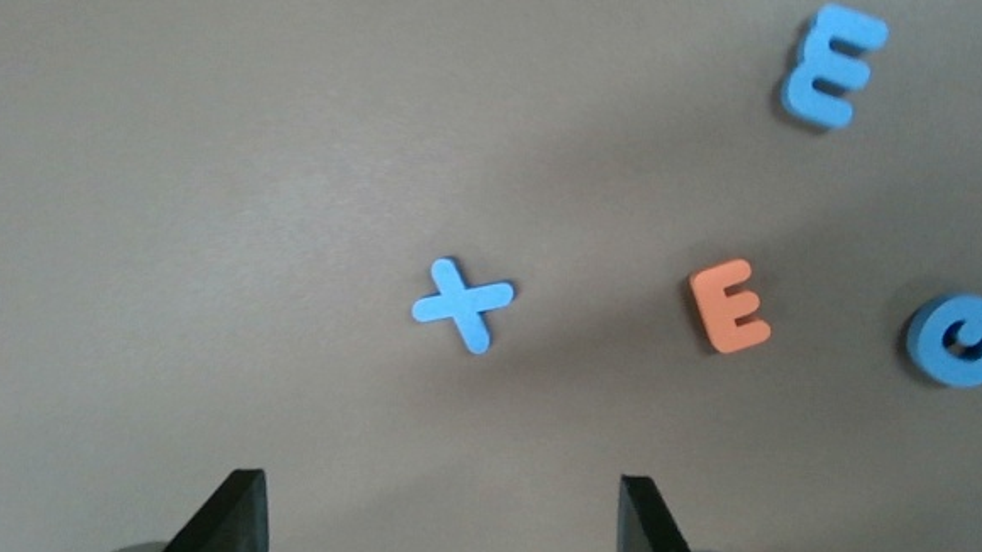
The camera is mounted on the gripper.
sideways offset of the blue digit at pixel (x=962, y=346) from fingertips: right 0.184 m
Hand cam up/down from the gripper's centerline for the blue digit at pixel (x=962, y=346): up
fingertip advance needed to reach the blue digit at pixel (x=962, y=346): 0.075 m
